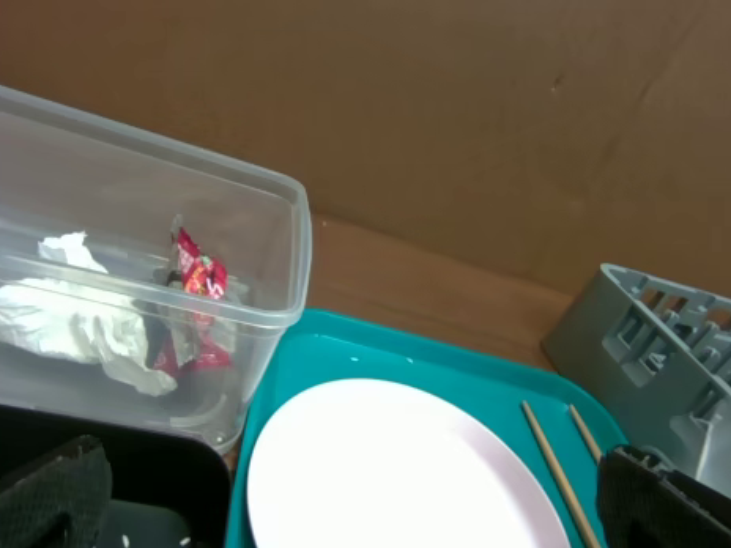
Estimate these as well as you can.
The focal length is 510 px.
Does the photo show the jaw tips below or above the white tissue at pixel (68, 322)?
below

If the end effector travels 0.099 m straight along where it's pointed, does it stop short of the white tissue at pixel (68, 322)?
yes

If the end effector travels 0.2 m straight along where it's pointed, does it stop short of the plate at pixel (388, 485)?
no

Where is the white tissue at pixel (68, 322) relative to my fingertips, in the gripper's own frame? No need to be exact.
left by 16 cm, then down by 7 cm, then forward by 17 cm

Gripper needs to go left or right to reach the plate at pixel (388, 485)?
right

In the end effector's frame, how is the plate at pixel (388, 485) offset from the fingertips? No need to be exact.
right by 2 cm, then down by 16 cm, then forward by 15 cm

